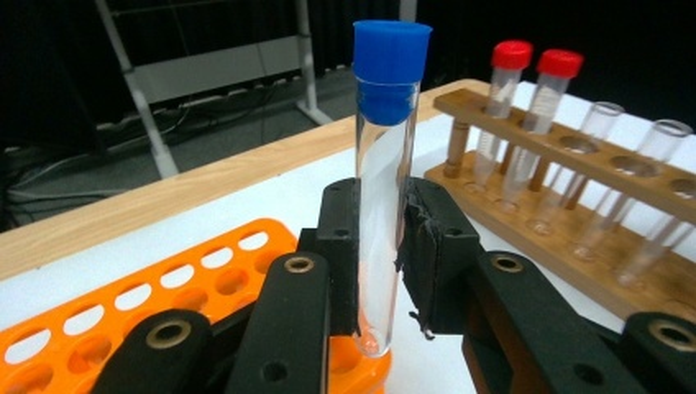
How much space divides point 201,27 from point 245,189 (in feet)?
5.577

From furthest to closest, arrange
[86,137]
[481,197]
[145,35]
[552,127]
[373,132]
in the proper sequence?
[145,35]
[86,137]
[481,197]
[552,127]
[373,132]

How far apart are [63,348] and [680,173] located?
1.051 ft

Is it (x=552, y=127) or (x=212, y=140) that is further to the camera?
(x=212, y=140)

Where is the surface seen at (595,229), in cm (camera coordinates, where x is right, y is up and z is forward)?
(15.9, -2.0, 22.7)

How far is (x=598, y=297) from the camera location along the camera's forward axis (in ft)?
0.735

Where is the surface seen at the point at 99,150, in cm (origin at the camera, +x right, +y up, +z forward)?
(-95.3, 18.2, 135.6)

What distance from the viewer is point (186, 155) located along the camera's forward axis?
159.3 cm

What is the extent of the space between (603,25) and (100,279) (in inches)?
42.64

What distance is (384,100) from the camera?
0.065 metres

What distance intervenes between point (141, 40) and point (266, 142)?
70.2cm

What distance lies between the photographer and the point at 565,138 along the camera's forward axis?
0.225 m

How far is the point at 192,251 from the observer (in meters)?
0.205

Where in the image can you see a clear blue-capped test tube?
(386, 164)

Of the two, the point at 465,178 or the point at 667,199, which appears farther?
the point at 465,178

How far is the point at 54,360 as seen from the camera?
0.512ft

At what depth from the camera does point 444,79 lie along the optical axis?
4.348 feet

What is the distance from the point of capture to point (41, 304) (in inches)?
9.30
